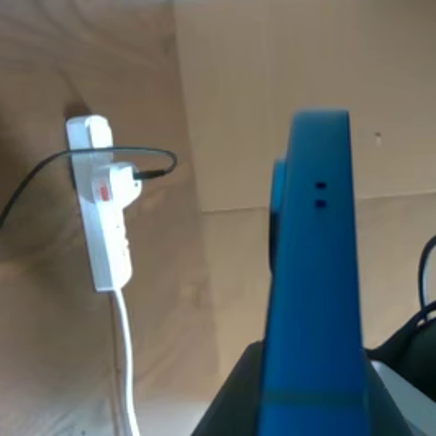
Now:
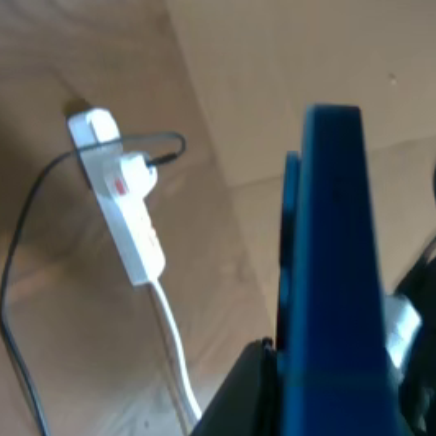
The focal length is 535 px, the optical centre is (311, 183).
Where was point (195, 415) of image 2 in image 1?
[132, 431]
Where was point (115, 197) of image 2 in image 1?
[97, 202]
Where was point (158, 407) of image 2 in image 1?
[97, 417]
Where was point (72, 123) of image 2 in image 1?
[71, 125]
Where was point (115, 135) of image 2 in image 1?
[109, 143]
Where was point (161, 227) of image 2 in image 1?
[134, 238]
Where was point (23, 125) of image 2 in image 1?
[26, 118]
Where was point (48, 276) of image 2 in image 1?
[18, 267]
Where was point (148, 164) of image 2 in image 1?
[135, 176]
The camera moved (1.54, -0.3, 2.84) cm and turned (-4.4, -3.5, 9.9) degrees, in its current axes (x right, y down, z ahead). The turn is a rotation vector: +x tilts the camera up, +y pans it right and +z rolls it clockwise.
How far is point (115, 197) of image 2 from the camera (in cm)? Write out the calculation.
Match in image 1: (97, 202)
Lens distortion: small
Without the rotation = (97, 202) rotated by (4.4, 3.5, -9.9) degrees = (137, 194)
Parallax in x = 137 - 115 = 22 px
Pixels from centre = 137 - 311 = -174 px
Depth = (focal length * move right - pixels from centre * move ahead) / parallax = (535 * 1.54 - (-174) * 2.84) / 22 = (823.9 - (-494.16)) / 22 = 1318.06 / 22 = 59.9 cm
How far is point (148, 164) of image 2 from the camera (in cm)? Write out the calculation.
Match in image 1: (135, 176)
Lens distortion: small
Without the rotation = (135, 176) rotated by (4.4, 3.5, -9.9) degrees = (168, 163)
Parallax in x = 168 - 148 = 20 px
Pixels from centre = 168 - 311 = -143 px
Depth = (focal length * move right - pixels from centre * move ahead) / parallax = (535 * 1.54 - (-143) * 2.84) / 20 = (823.9 - (-406.12)) / 20 = 1230.02 / 20 = 61.5 cm
